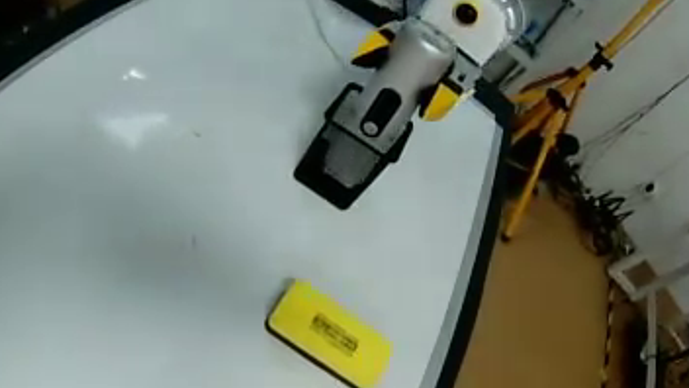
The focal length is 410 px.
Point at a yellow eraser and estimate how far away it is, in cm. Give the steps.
Position in the image: (306, 316)
Edges: (278, 300), (383, 373)
Size in the image = √((383 − 278)² + (373 − 300)²) = 128 px
Physical size ≈ 11.2 cm
Depth = focal length × physical size ÷ size in the image = 410 × 11.2 ÷ 128 = 35.9 cm
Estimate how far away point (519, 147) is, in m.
1.80
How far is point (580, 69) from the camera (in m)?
1.33
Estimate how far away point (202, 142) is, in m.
0.42
